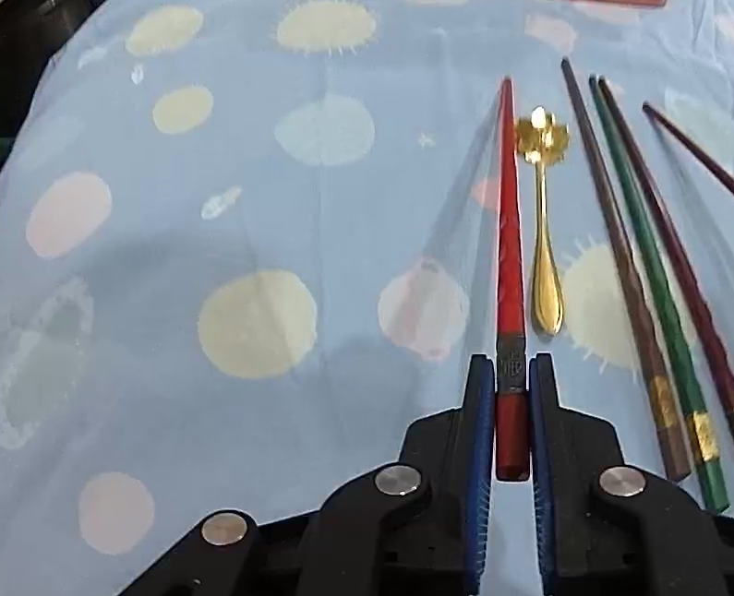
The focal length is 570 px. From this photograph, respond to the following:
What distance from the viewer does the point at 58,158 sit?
0.264 metres

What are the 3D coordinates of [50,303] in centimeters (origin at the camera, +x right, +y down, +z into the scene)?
(-13.8, 0.7, 21.8)

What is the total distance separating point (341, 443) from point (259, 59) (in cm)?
21.9

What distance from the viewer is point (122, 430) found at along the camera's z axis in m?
0.191

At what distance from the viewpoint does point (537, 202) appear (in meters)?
0.244

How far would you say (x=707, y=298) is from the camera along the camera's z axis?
0.697 feet

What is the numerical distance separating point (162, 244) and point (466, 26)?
0.223m

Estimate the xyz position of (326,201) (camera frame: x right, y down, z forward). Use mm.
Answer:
(-18, -41, 246)

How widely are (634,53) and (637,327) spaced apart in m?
0.197

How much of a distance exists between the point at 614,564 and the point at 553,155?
0.750ft

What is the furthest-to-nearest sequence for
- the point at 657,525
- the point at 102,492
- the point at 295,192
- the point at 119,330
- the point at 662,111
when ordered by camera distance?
the point at 662,111 > the point at 295,192 > the point at 119,330 > the point at 102,492 > the point at 657,525

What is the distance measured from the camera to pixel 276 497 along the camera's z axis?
18.0 cm

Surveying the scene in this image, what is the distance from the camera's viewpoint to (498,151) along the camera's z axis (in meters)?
0.261

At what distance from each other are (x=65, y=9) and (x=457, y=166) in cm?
52.4

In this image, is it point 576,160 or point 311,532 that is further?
point 576,160

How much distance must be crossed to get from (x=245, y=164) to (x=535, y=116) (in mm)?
142

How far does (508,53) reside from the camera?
0.992 ft

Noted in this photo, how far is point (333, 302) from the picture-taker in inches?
8.67

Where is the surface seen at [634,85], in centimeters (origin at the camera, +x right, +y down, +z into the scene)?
(15.3, -12.4, 28.7)

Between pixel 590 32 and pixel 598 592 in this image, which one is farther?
pixel 590 32

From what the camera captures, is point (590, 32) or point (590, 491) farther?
point (590, 32)

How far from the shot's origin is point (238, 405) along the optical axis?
0.198 metres

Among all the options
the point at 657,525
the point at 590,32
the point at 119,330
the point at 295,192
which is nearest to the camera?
the point at 657,525
